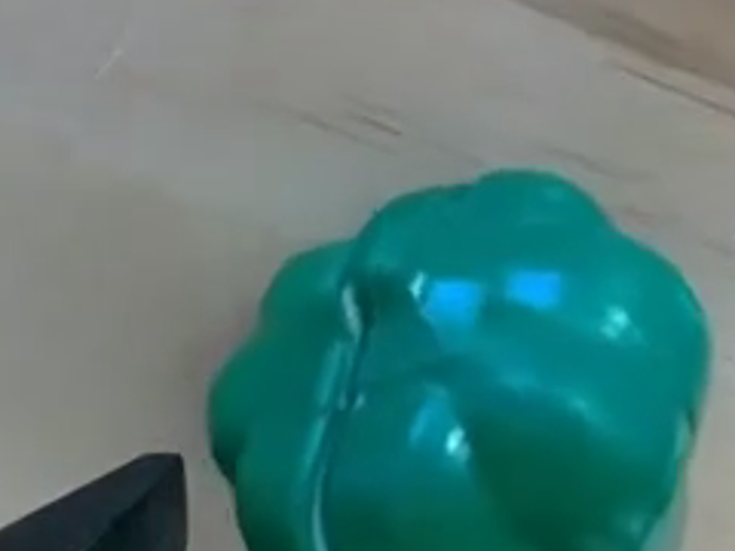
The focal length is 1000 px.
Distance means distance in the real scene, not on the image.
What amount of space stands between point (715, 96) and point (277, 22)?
49 mm

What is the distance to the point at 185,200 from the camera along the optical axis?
0.113m

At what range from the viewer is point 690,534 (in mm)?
137

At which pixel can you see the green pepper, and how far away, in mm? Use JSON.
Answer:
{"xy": [463, 414], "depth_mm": 86}

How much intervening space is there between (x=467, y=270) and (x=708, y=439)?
0.197 feet

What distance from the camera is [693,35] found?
108 mm

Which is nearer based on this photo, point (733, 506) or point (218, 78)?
point (218, 78)

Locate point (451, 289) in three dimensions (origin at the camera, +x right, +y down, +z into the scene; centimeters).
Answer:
(0.8, 0.1, 8.8)

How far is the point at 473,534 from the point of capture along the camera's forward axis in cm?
8.6

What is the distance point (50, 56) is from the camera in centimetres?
10.5

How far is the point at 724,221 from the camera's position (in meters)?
0.117

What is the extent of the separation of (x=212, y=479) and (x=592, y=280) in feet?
0.201

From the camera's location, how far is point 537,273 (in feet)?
0.294

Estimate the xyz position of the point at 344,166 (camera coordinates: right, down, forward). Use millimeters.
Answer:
(-2, -12, 112)

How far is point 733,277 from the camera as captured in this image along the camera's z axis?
0.394 feet

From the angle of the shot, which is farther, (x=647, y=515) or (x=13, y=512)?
(x=13, y=512)

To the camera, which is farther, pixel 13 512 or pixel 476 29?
pixel 13 512

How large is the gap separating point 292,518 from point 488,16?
5.6cm
